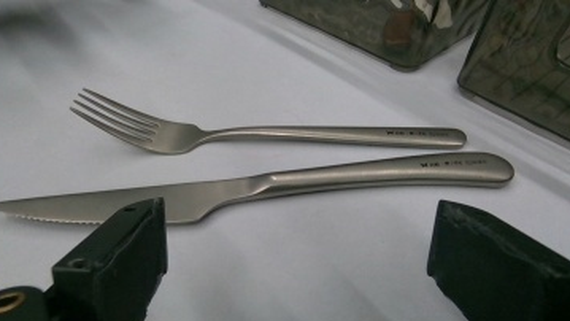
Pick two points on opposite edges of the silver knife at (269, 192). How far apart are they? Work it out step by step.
Physical size ≈ 20.7 cm
Opposite edges: (32, 219), (510, 166)
Apparent size = √((510 - 32)² + (219 - 166)²) = 481 px
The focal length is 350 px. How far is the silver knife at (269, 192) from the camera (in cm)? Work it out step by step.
Distance from the camera = focal length · physical size / apparent size = 350 · 20.7 / 481 = 15.1 cm
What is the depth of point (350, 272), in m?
0.127
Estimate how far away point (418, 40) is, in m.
0.190
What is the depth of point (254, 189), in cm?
15.1
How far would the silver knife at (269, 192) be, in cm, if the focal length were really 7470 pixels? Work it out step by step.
Distance from the camera = focal length · physical size / apparent size = 7470 · 20.7 / 481 = 321.5 cm
